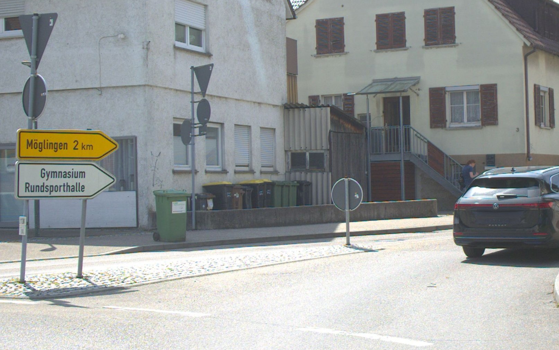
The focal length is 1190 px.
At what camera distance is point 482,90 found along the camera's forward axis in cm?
3874

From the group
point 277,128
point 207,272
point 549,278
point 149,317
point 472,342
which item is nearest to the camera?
point 472,342

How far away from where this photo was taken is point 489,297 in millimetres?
14192

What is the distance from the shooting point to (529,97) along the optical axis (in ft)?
124

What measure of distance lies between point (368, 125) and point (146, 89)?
12.0 meters

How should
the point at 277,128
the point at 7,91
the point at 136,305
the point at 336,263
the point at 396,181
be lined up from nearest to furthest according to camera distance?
the point at 136,305
the point at 336,263
the point at 7,91
the point at 277,128
the point at 396,181

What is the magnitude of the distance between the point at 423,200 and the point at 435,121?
811cm

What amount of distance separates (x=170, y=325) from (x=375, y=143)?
1089 inches

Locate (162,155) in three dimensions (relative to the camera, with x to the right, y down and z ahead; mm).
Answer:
(-2760, -468, 28068)

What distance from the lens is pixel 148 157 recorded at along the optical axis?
2788 cm

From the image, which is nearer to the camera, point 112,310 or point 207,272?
point 112,310

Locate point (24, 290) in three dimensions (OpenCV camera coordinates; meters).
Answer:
(-3.30, 1.47, 15.40)

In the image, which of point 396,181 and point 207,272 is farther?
point 396,181

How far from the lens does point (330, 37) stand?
41.2 meters

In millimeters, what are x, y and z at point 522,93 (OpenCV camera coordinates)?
(7767, -2582, 37950)

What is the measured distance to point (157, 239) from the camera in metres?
25.3

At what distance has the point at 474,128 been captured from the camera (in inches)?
1523

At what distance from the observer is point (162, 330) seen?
11.5 m

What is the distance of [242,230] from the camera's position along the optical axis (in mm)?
27012

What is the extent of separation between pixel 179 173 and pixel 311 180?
7.88 m

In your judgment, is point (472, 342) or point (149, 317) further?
point (149, 317)

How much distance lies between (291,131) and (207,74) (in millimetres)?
8873

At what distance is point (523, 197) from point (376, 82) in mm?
22746
